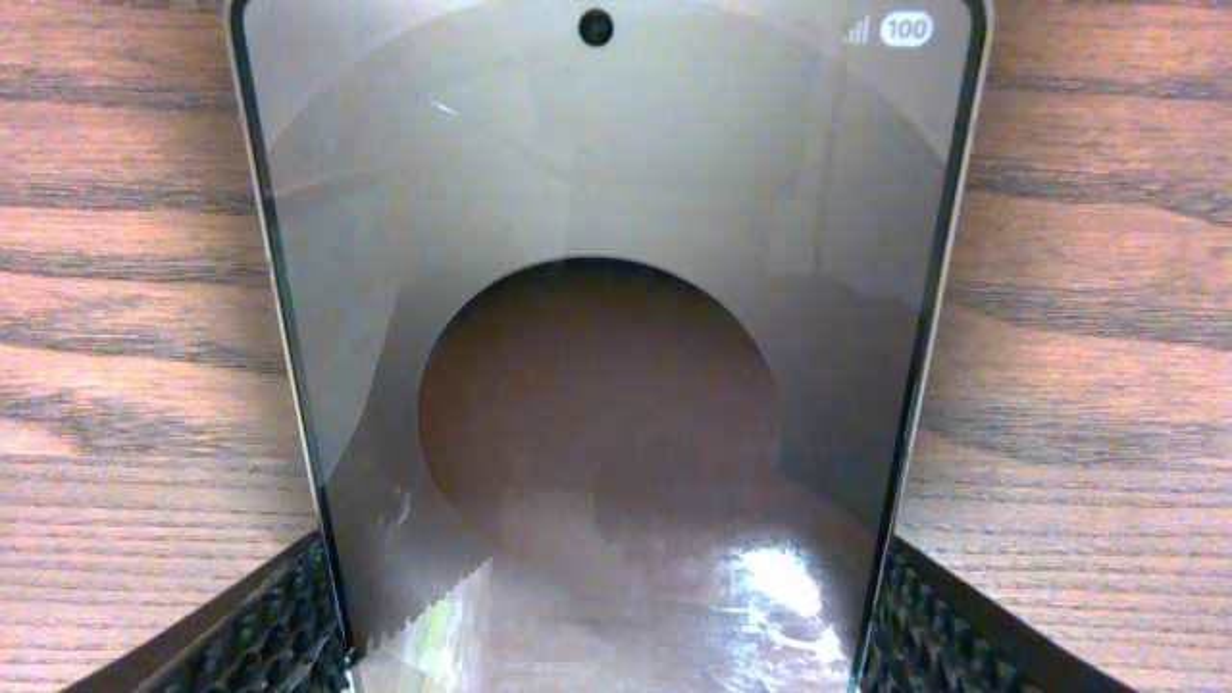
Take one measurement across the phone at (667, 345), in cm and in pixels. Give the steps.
Real size ≈ 8.0 cm
Opposite edges: (285, 345), (930, 345)
Apparent size = 930 - 285 = 645 px
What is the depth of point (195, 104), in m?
0.074
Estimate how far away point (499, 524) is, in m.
0.086
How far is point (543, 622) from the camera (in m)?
0.092
